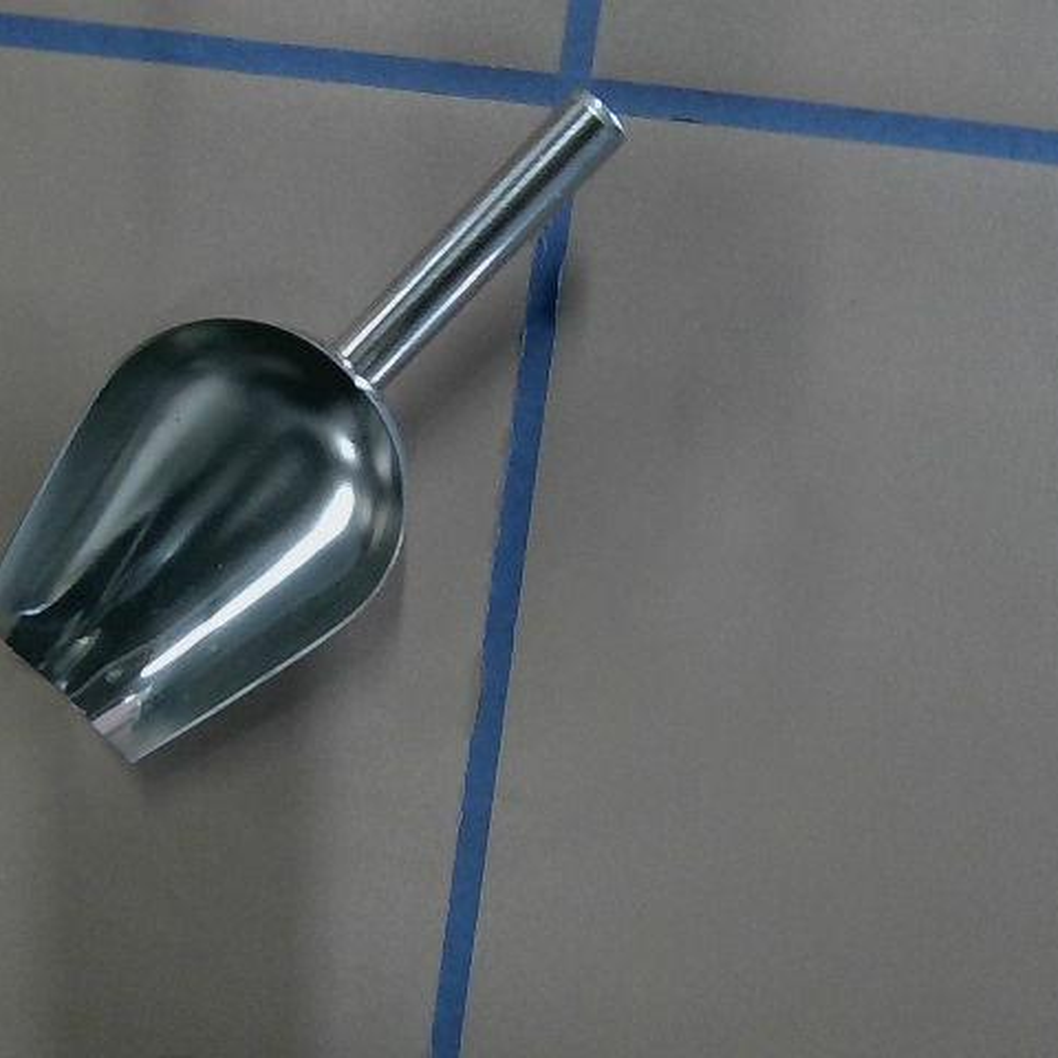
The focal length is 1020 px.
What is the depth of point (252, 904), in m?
0.32
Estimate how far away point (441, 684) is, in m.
0.31
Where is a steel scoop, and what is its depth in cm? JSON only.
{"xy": [212, 530], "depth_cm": 28.4}
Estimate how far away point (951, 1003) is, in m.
0.32
